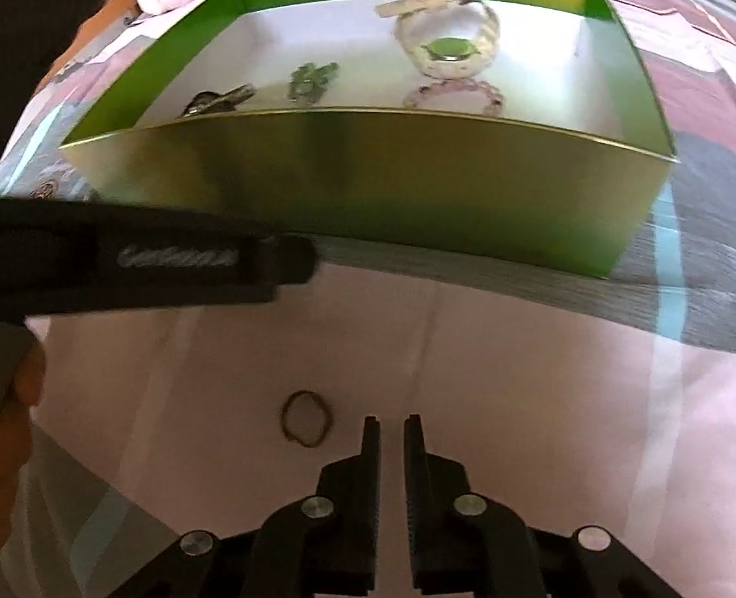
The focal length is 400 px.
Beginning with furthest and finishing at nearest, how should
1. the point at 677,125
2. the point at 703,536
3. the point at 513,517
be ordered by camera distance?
the point at 677,125
the point at 703,536
the point at 513,517

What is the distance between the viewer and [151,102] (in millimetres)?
215

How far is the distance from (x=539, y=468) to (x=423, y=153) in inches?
4.47

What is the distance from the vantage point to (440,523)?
7.1 cm

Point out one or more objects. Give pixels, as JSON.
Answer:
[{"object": "plain ring", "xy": [306, 416]}]

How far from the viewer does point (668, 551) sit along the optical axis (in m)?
0.095

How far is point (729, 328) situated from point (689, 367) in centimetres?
3.5

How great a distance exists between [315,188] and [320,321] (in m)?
0.053

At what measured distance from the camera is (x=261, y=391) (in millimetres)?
154

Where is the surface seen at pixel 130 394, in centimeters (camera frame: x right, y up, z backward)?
(-11.4, -4.3, -16.3)

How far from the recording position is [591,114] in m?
0.194

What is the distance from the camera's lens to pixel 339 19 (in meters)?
0.259

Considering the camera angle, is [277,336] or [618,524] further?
[277,336]

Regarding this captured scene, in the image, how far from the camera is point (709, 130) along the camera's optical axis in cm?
18.2

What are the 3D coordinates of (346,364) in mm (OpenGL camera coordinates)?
(-8, -25, -153)

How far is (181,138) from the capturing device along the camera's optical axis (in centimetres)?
13.8

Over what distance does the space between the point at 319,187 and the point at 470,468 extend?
0.117m

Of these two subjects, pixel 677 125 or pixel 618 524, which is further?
pixel 677 125
